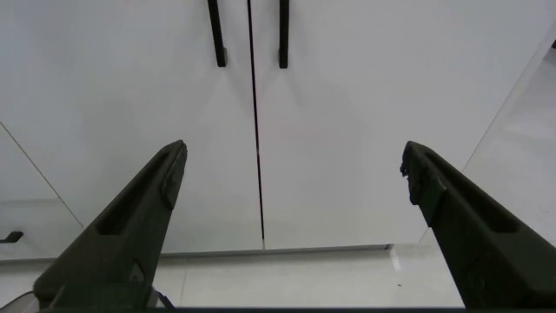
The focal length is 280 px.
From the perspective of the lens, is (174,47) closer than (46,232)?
Yes

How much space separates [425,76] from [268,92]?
228 mm

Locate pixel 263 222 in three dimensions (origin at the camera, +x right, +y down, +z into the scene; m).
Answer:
(-0.027, 0.144, 0.628)

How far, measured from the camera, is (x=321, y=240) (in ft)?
2.233

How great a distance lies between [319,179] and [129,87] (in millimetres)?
354

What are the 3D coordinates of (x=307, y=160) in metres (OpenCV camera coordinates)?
(0.057, 0.005, 0.506)

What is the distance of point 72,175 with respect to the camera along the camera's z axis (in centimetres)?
50.9

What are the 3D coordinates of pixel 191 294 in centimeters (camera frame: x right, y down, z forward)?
(-20.7, 33.7, 69.0)

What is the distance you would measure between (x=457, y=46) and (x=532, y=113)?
3.255 ft

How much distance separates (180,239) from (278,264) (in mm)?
256

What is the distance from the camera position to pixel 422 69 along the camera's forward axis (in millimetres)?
398

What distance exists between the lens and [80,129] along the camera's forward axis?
1.454 ft

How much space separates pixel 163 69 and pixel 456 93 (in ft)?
1.413

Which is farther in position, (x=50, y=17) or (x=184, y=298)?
(x=184, y=298)

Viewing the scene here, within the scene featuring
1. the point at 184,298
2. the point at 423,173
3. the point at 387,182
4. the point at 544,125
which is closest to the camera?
the point at 423,173

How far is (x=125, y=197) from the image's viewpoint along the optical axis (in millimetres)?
86

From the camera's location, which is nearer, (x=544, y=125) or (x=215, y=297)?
(x=215, y=297)

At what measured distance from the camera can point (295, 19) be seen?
1.137ft

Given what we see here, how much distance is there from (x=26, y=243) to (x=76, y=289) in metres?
0.837

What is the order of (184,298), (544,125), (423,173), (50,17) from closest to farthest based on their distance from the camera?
(423,173)
(50,17)
(184,298)
(544,125)

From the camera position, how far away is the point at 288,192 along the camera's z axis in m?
0.562

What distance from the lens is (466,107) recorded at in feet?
1.447

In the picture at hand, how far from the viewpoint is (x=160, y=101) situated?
1.362 feet
